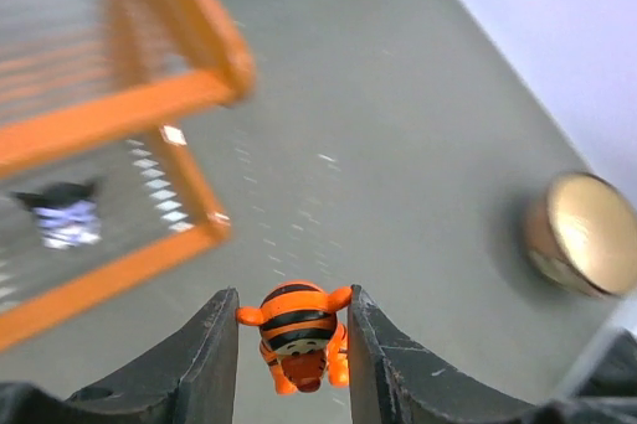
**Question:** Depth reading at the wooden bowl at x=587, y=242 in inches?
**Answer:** It's roughly 19 inches from the lens.

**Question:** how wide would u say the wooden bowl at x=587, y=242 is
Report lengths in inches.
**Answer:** Probably around 5 inches.

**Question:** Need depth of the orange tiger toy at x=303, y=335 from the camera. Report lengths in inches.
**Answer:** Estimated at 6 inches.

